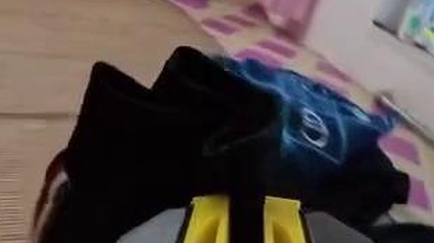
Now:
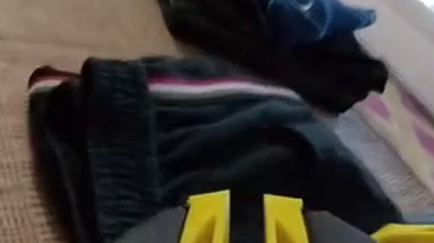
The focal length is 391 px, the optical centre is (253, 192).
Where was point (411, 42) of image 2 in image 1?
out of view
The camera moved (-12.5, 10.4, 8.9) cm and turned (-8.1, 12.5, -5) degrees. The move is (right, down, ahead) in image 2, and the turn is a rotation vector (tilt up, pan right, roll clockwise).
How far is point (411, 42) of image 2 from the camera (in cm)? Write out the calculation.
Match in image 1: out of view, so can't triangulate
Estimated depth ≈ 142.3 cm
